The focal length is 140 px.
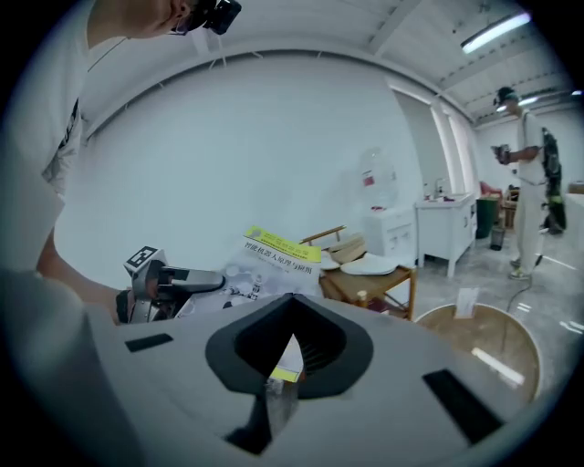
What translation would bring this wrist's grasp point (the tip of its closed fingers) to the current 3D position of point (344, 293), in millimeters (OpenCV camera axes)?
(208, 200, 382)

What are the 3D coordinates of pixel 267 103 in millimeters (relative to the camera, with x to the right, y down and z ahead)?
(-223, -1123, 981)

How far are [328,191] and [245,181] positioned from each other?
0.688m

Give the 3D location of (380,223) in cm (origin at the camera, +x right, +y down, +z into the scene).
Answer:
(62.3, -3.1, 88.8)

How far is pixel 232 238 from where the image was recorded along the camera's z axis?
3.434 feet

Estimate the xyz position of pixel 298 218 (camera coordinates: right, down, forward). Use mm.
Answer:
(51, -80, 1118)

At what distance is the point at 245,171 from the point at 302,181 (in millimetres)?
470

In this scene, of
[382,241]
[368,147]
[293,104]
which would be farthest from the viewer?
[368,147]

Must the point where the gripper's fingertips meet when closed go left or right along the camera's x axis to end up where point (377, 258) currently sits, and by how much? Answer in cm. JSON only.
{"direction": "right", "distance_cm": 38.0}

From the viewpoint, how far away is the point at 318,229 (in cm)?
115.2

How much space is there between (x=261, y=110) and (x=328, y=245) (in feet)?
4.332

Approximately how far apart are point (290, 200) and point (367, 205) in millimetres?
643

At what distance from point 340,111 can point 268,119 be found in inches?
28.36

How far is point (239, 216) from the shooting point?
3.420ft

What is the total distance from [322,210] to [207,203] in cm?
94.3

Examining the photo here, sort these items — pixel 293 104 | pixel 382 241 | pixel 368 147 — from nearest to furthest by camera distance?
pixel 382 241, pixel 293 104, pixel 368 147

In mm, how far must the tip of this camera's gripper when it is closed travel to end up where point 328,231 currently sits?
1007

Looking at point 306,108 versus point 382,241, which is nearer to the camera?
point 382,241

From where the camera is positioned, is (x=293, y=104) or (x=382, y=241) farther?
(x=293, y=104)

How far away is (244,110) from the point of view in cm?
95.9

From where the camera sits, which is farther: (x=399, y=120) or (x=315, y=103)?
(x=399, y=120)

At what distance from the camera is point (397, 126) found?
3.936ft

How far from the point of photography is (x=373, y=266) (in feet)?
1.763

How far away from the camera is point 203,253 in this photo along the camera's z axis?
3.329 ft

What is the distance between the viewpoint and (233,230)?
41.03 inches

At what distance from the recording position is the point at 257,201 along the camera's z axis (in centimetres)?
105.4

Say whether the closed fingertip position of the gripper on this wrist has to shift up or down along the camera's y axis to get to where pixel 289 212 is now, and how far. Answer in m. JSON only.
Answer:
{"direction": "up", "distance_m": 0.176}
